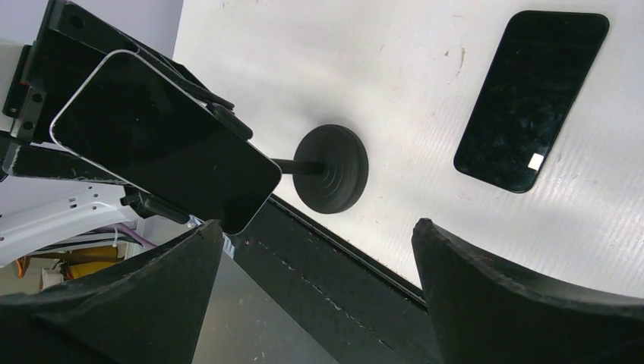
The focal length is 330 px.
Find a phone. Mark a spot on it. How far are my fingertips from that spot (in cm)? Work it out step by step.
Where the fingertips would meet: pixel (312, 221), depth ≈ 14.9 cm
Phone: pixel (550, 41), depth ≈ 26.4 cm
Forward = object depth - fingertip depth = 26.4 - 14.9 = 11.5 cm
Right of the fingertips ≈ 19.8 cm
Down from the fingertips ≈ -13.5 cm
Total distance = √(forward² + right² + down²) = √(11.5² + 19.8² + (-13.5)²) = 26.6 cm
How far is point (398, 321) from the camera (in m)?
0.36
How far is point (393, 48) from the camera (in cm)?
36.7
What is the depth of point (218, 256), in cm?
14.0
